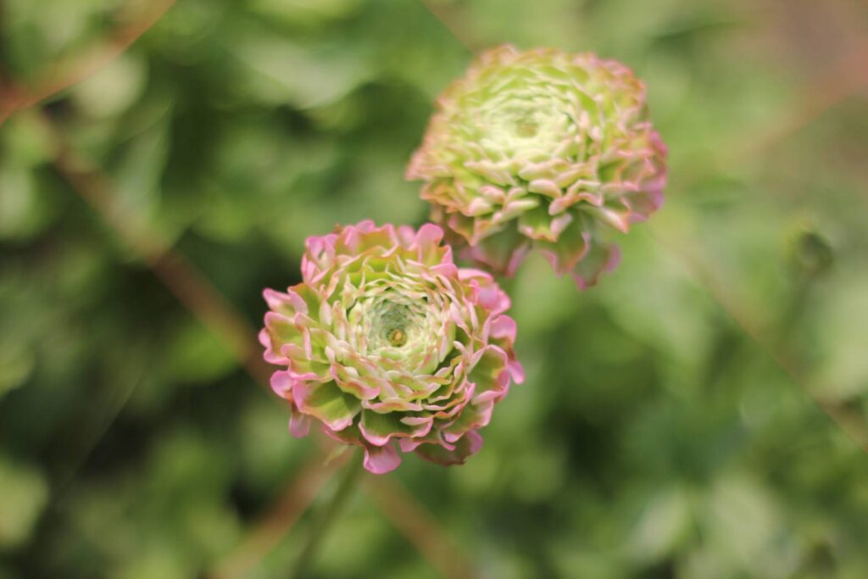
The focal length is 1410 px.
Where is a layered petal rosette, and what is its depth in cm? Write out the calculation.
Location: (390, 344)
Opposite edges: (267, 289), (492, 406)
Apparent size = √((492 - 267)² + (406 - 289)²) = 254 px
True size ≈ 5.0 cm
Distance = focal length · true size / apparent size = 1410 · 5.0 / 254 = 27.8 cm
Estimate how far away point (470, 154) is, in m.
0.30
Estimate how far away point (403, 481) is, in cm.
41.7
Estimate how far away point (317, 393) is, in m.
0.28
